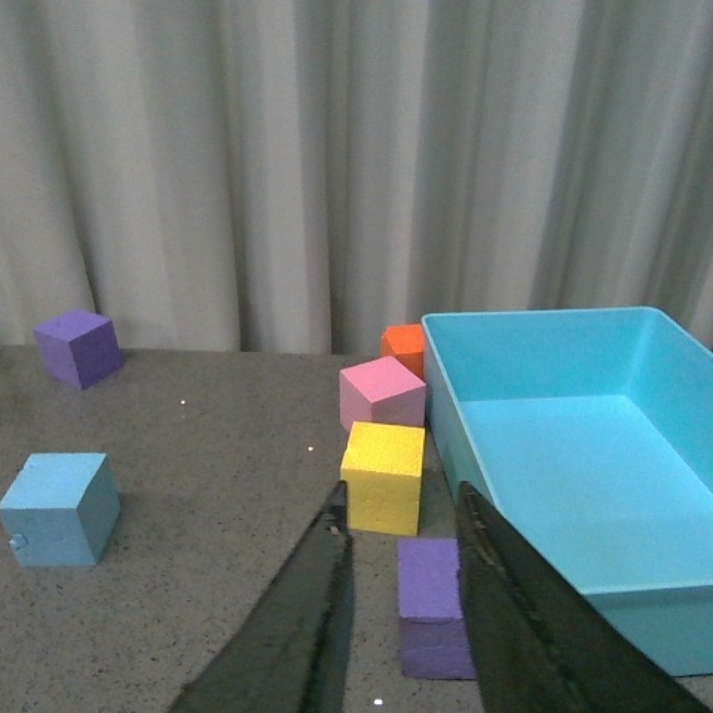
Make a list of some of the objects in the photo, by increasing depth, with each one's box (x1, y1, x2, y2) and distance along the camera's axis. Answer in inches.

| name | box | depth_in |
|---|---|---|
| purple cube | [398, 539, 475, 680] | 13.4 |
| yellow cube | [342, 422, 425, 536] | 17.0 |
| pink cube | [339, 356, 426, 431] | 20.5 |
| orange cube | [380, 324, 425, 379] | 23.7 |
| purple cube | [34, 310, 123, 389] | 24.6 |

